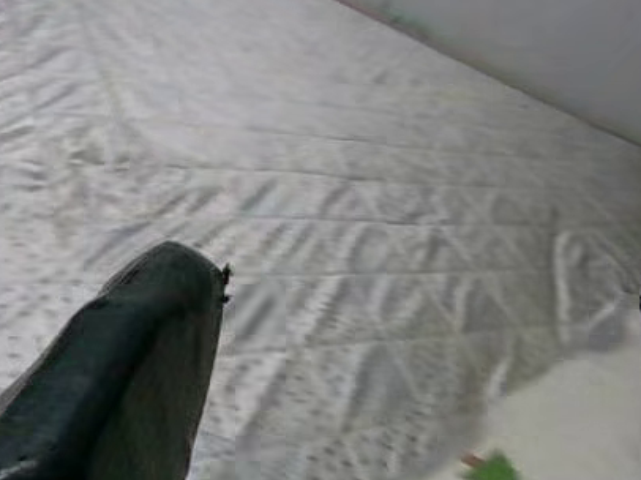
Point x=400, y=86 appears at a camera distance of 47.6 in.
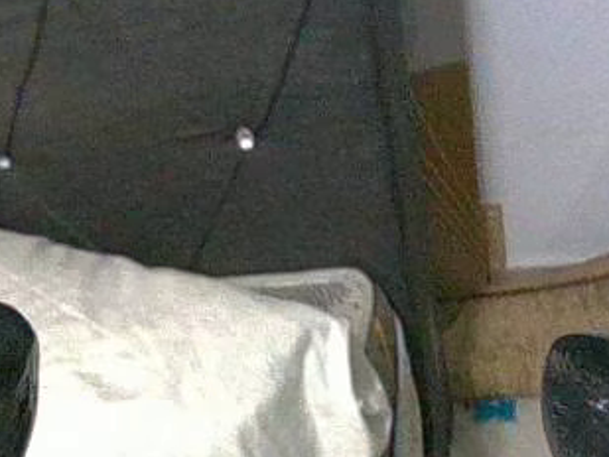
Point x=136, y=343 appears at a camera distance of 21.7 in.
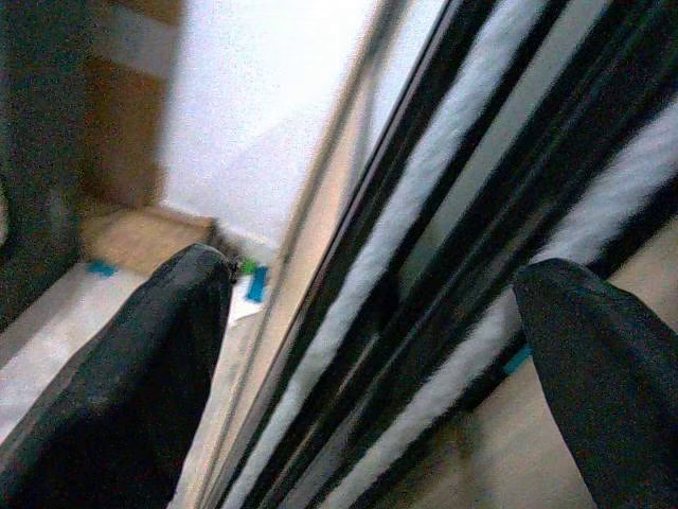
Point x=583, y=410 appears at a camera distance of 3.1 in.
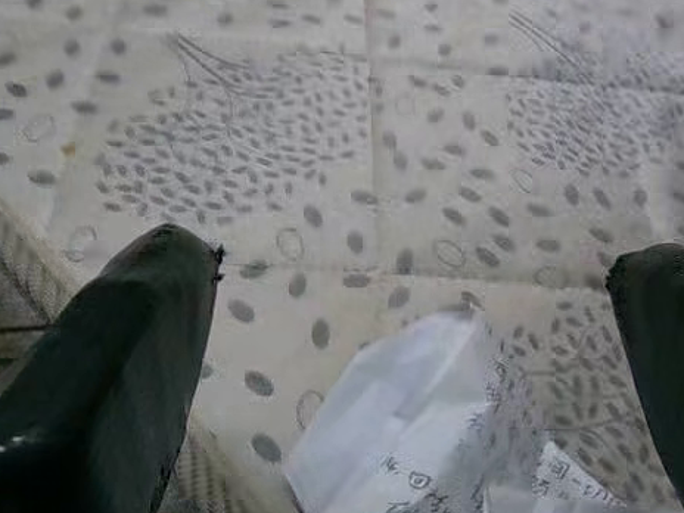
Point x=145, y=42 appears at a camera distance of 9.1 in.
